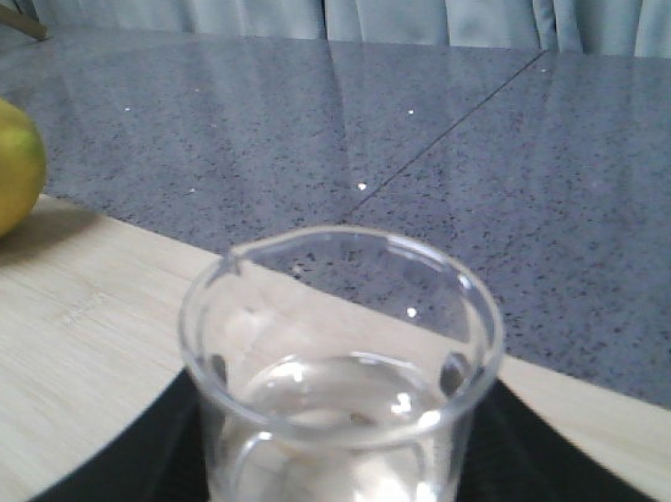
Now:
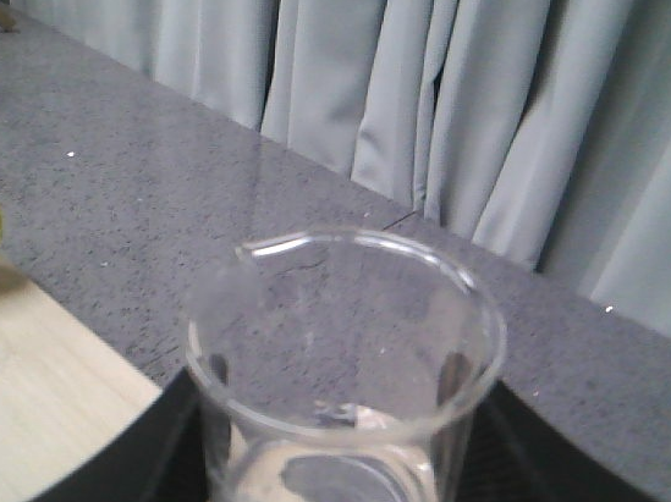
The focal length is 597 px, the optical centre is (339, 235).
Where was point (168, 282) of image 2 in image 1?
[272, 188]
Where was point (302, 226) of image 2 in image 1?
[413, 99]
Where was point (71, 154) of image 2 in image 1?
[127, 109]
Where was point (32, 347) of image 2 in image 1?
[119, 279]
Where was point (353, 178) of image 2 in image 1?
[454, 43]
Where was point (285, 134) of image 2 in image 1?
[357, 29]
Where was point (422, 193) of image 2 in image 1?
[550, 21]
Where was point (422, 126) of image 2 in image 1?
out of view
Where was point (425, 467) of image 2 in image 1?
moved
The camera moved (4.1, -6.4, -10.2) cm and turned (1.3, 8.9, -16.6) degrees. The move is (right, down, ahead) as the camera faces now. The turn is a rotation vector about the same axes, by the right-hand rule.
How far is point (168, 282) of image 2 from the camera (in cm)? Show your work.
In image 1: (272, 188)
Lens distortion: small
Corrected for the turn = (272, 188) rotated by (-1.3, -8.9, 16.6) degrees = (192, 169)
Shift in y = 169 - 282 = -113 px
Pixels from centre = 169 - 235 = -66 px
Depth = (focal length * move down - pixels from centre * move ahead) / shift = (597 * (-6.4) - (-66) * (-10.2)) / (-113) = (-3820.8 - 673.2) / (-113) = -4494 / (-113) = 39.8 cm
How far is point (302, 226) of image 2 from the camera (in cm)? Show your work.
In image 1: (413, 99)
Lens distortion: small
Corrected for the turn = (413, 99) rotated by (-1.3, -8.9, 16.6) degrees = (354, 128)
Shift in y = 128 - 226 = -98 px
Pixels from centre = 128 - 235 = -107 px
Depth = (focal length * move down - pixels from centre * move ahead) / shift = (597 * (-6.4) - (-107) * (-10.2)) / (-98) = (-3820.8 - 1091.4) / (-98) = -4912.2 / (-98) = 50.1 cm
